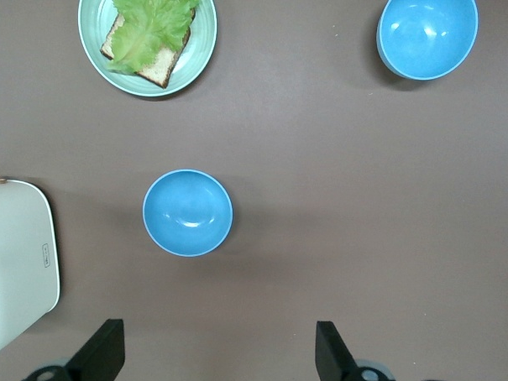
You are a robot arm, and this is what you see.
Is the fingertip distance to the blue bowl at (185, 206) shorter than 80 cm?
Yes.

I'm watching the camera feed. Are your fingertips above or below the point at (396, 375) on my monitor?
Above.

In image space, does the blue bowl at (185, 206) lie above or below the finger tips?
Above.

